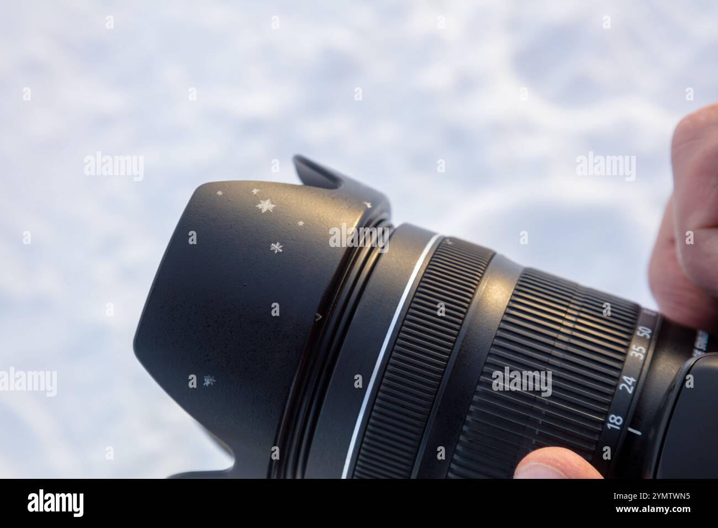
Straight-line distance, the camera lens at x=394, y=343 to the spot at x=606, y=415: 54 millimetres.
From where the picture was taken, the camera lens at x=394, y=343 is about 253 millimetres away.
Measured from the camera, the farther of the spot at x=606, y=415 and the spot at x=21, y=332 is the spot at x=21, y=332.
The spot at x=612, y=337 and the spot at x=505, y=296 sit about 28 millimetres from each other.
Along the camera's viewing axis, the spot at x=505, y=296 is 263 millimetres out.
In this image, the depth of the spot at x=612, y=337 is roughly 259 millimetres.
